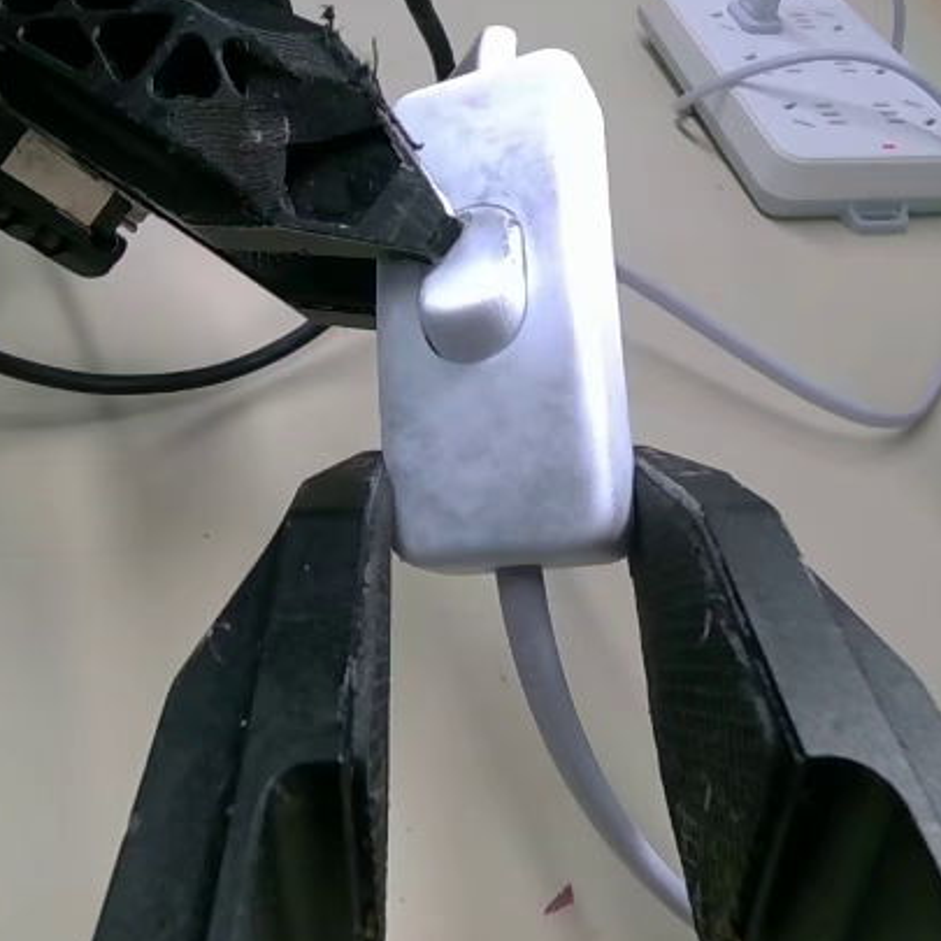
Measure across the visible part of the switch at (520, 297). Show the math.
Physical size ≈ 2.5 cm
Endpoints: (377, 310), (615, 289)
Apparent size = √((615 - 377)² + (310 - 289)²) = 239 px
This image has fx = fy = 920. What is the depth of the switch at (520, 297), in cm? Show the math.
Depth = focal length × physical size / apparent size = 920 × 2.5 / 239 = 9.6 cm
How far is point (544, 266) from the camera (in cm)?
9.4
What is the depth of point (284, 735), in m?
0.06
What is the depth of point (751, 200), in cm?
35.2
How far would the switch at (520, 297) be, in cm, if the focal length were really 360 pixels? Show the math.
Depth = focal length × physical size / apparent size = 360 × 2.5 / 239 = 3.8 cm
